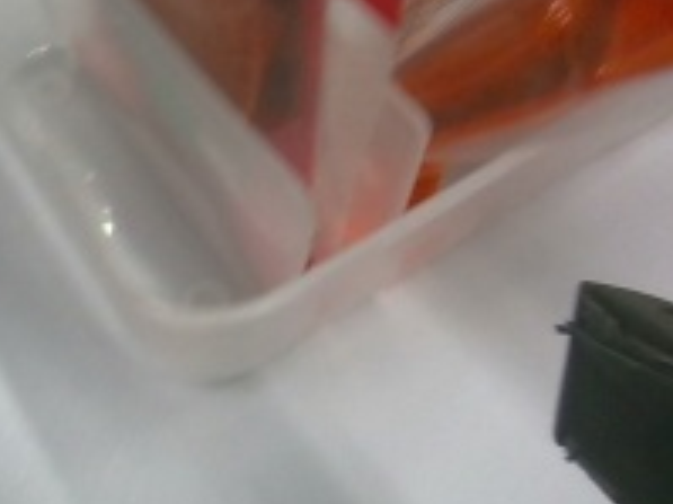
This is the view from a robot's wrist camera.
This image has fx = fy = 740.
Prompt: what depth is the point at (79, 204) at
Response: 197 mm

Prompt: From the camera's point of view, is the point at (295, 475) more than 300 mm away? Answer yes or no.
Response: No

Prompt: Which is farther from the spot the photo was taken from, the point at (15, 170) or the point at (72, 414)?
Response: The point at (15, 170)

